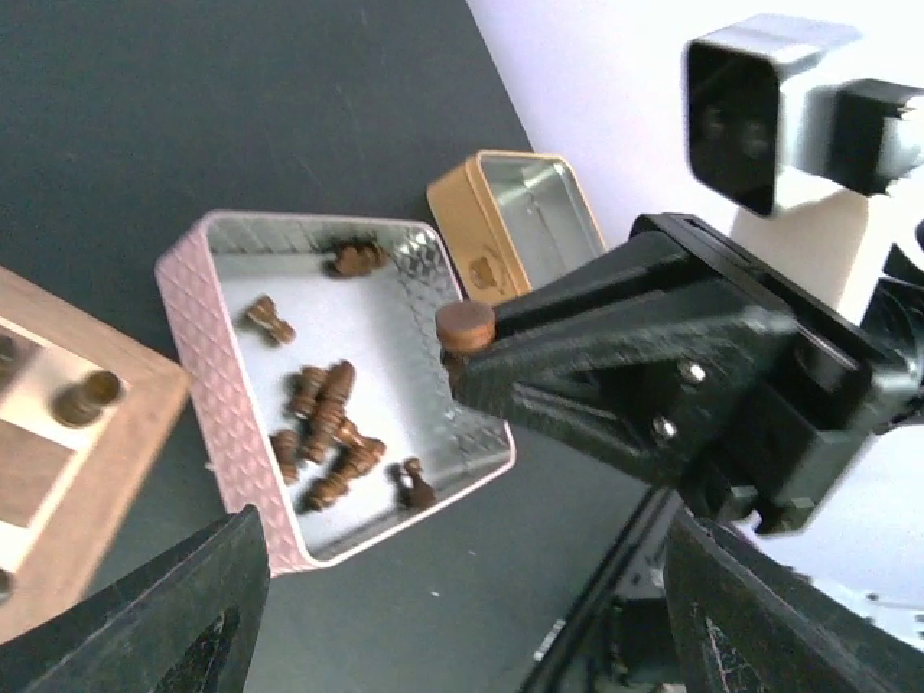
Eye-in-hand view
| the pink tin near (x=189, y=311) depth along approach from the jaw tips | 6.9 inches. |
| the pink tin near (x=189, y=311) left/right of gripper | Left. |
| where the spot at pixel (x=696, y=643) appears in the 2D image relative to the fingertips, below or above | Below. |
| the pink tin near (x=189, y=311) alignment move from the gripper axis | Left by 5.2 inches, down by 1.1 inches. |
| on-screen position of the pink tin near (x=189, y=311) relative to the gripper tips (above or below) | Above. |
